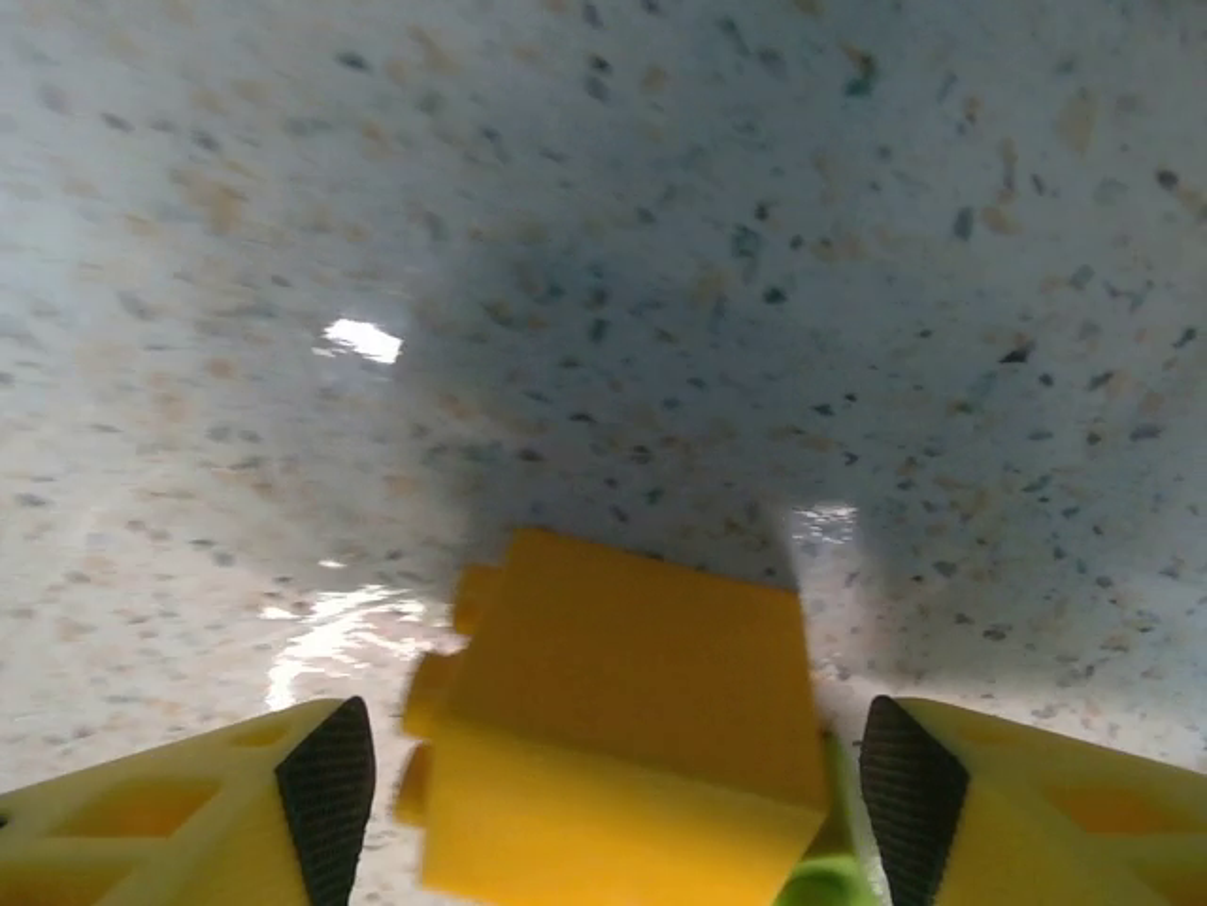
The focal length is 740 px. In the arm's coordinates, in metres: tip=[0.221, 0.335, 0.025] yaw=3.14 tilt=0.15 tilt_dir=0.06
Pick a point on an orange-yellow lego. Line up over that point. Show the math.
Orange-yellow lego: pixel (623, 737)
Going straight down, the gripper lands at: (617, 735)
Gap right in the image ≈ 0.003 m
Gap up in the image ≈ 0.017 m
Image right, in the arm's axes = (cos(yaw), sin(yaw)) = (cos(3.14), sin(3.14)) = (-1.000, 0.002)
Image up, in the arm's axes = (-sin(yaw), cos(yaw)) = (-0.002, -1.000)
Move = gap right × image right + gap up × image up = 0.003 × (-1.000, 0.002) + 0.017 × (-0.002, -1.000) = (-0.003, -0.017) m
Target = tip + move = (0.221, 0.335) + (-0.003, -0.017) = (0.218, 0.318) m
Distance to move = √((-0.003)² + (-0.017)²) = 0.017 m
Lined up before moving (within 0.02 m)? 0.017 < 0.02, so yes
